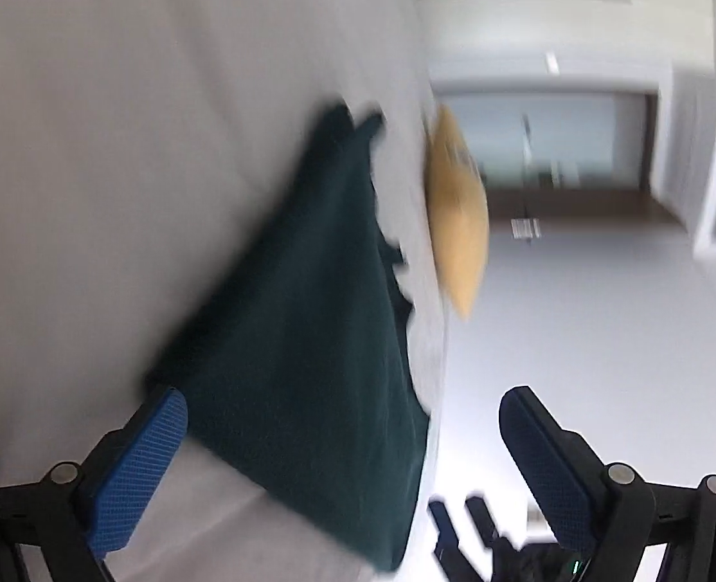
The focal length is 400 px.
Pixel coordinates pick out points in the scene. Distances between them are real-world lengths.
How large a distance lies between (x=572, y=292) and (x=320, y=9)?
264.3 cm

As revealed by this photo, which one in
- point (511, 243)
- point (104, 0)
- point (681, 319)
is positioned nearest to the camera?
point (104, 0)

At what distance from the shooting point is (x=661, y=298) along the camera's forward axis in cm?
217.9

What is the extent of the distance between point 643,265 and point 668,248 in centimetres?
37.7

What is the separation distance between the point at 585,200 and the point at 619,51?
1.467 meters

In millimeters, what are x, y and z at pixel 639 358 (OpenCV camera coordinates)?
(1715, 419, 1960)

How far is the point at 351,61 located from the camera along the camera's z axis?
0.318 meters

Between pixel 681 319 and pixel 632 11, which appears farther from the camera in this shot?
pixel 681 319

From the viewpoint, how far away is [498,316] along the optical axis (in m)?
2.440

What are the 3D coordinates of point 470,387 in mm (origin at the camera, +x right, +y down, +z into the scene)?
(639, 546, 2153)

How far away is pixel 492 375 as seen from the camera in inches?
85.46

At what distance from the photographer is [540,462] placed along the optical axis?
8.5 centimetres

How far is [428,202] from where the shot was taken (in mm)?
864

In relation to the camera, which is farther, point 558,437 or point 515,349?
point 515,349

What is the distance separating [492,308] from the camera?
2.492 m

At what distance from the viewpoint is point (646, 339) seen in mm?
2027

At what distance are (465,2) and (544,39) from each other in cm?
49.2
